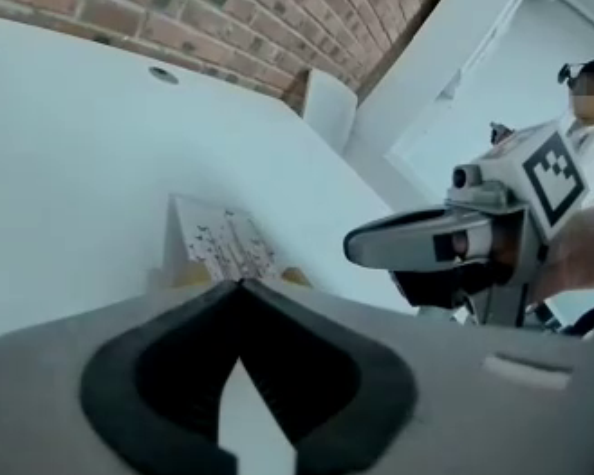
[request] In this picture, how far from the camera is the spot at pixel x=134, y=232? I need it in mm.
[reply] Somewhere near 187 mm.
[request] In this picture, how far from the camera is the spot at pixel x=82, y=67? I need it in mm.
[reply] Somewhere near 236 mm.
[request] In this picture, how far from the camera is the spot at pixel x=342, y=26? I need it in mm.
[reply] Somewhere near 712 mm.
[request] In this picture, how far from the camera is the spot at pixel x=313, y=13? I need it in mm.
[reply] Somewhere near 584 mm.
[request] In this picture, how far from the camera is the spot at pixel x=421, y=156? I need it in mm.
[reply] Somewhere near 1953 mm.
